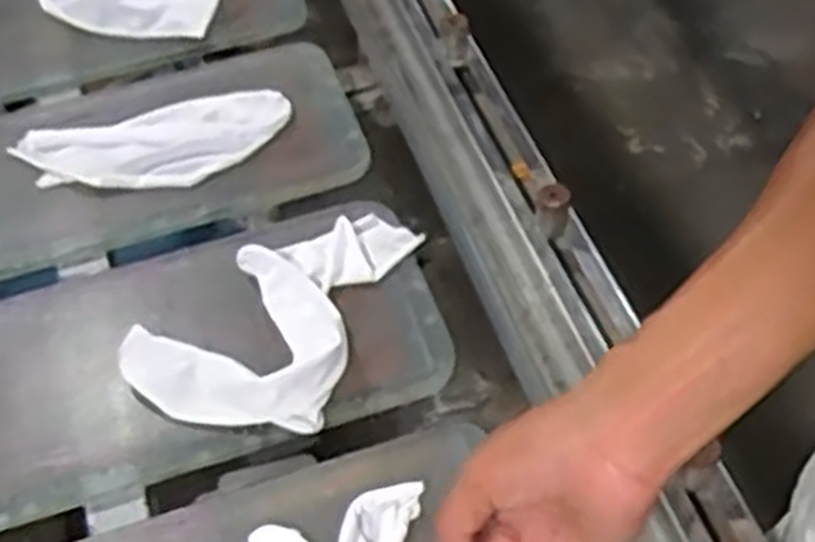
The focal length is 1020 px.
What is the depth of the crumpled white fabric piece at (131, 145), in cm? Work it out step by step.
Edges: (11, 156), (290, 101)
Actual size ≈ 24.4 cm
Apparent size = √((290 - 11)² + (156 - 101)²) = 284 px
Distance from the camera = focal length × actual size / apparent size = 1020 × 24.4 / 284 = 87.6 cm
